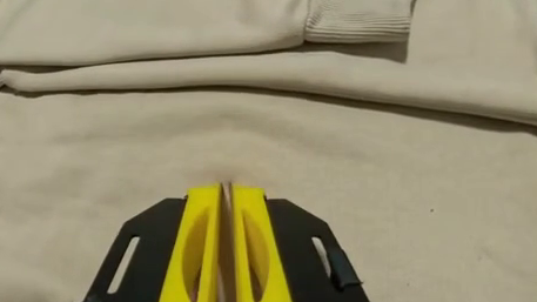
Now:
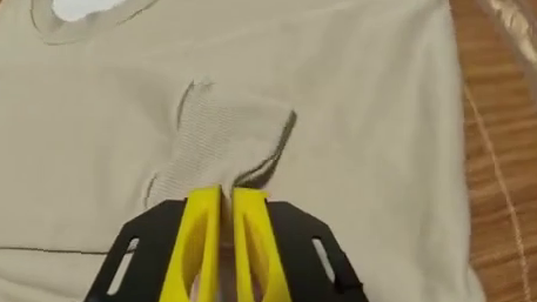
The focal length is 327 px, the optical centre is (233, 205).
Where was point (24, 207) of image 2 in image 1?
[146, 28]
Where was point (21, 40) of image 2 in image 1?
out of view
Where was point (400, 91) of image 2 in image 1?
out of view
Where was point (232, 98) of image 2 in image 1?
out of view
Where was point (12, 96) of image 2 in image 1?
out of view
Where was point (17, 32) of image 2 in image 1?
out of view
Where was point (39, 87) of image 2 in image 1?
out of view
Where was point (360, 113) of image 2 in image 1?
out of view
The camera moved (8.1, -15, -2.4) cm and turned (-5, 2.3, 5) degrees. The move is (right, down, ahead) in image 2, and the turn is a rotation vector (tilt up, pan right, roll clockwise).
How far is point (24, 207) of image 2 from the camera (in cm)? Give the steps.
Same point in image 1: (146, 28)
Lens distortion: too large to triangulate
Depth by eye ≈ 23.4 cm
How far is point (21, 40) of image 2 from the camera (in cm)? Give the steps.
Same point in image 1: out of view, so can't triangulate
Depth by eye ≈ 30.9 cm
